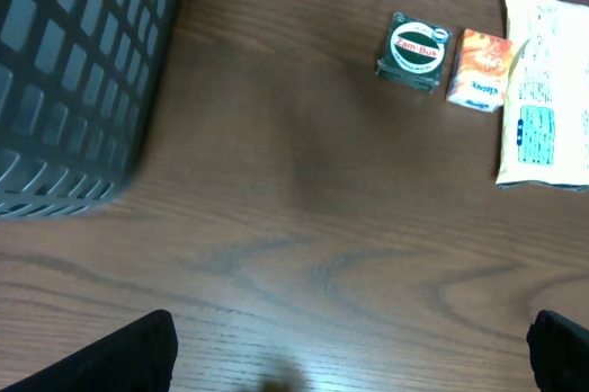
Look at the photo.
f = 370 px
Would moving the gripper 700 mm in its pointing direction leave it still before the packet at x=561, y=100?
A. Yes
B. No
B. No
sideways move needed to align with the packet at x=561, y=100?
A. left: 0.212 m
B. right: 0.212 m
B. right: 0.212 m
